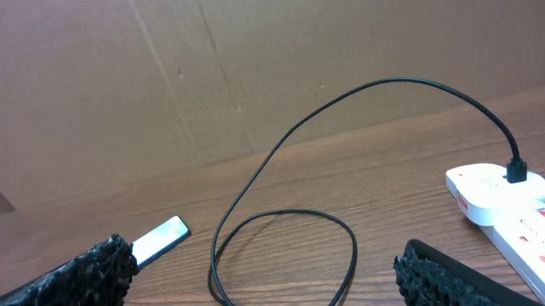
1. Test item: indicate whether the black plug is located left or right of the gripper.
Right
2. fingers to the phone how far
Use centimetres.
41.1 centimeters
3. How far ahead of the fingertips is the black plug, measured along the gripper's pointing direction, in centimetres?
16.7 centimeters
